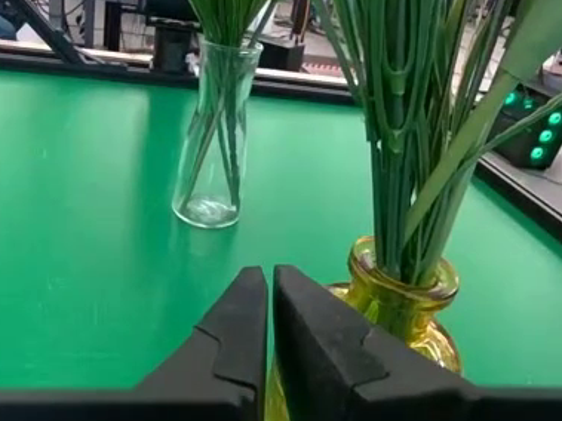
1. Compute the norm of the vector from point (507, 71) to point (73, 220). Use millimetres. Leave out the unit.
314
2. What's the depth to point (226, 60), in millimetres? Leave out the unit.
323
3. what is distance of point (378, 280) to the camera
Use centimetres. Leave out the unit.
14.8
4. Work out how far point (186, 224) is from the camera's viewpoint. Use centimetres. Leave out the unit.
38.4
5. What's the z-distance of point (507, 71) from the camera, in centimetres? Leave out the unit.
13.3
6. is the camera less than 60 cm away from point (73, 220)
yes
